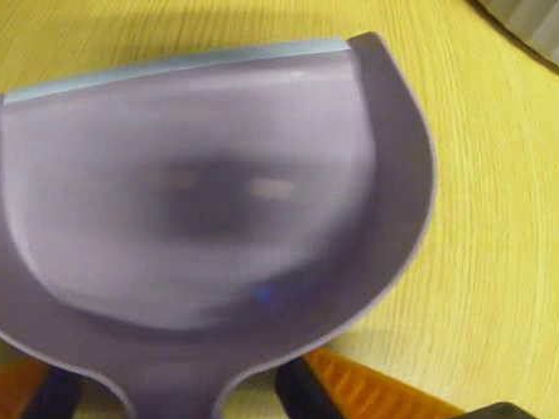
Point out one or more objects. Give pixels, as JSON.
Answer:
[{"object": "dustpan", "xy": [188, 205]}]

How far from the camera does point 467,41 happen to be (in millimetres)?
200

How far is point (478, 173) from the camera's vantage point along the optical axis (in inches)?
6.95

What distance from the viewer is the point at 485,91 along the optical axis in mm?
192

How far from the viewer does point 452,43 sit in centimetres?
19.8

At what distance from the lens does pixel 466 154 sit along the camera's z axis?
0.179 meters
